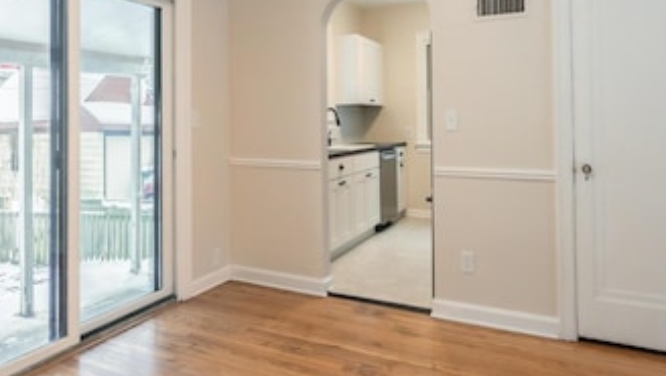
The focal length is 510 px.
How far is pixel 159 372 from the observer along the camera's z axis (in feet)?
8.51

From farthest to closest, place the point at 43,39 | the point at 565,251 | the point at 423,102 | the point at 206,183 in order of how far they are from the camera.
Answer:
1. the point at 423,102
2. the point at 206,183
3. the point at 565,251
4. the point at 43,39

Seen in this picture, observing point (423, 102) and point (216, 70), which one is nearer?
point (216, 70)

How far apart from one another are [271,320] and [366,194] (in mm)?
2260

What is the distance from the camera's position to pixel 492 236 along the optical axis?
3.22 meters

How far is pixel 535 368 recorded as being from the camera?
108 inches

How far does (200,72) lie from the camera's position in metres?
3.60

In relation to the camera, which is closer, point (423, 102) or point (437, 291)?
point (437, 291)

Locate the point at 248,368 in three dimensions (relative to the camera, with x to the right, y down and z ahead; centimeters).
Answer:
(-43, 89, 266)

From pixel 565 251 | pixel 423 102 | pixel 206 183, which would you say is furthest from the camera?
pixel 423 102

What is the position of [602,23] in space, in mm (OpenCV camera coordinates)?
(1459, -910, 2790)

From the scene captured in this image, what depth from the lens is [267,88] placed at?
3.79 metres

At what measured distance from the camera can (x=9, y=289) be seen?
2.56 m

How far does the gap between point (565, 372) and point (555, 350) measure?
27 cm

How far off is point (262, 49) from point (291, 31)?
28 cm

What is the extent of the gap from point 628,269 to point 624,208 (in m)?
0.33

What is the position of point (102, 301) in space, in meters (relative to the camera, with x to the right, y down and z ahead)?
(-1.41, 0.68, 3.12)

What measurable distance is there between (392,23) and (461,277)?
414cm

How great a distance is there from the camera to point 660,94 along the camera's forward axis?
2.75m

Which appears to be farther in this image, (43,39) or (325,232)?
(325,232)

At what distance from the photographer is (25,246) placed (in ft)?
8.52

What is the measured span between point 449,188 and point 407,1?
12.4 ft

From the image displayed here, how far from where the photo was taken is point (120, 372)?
8.48ft
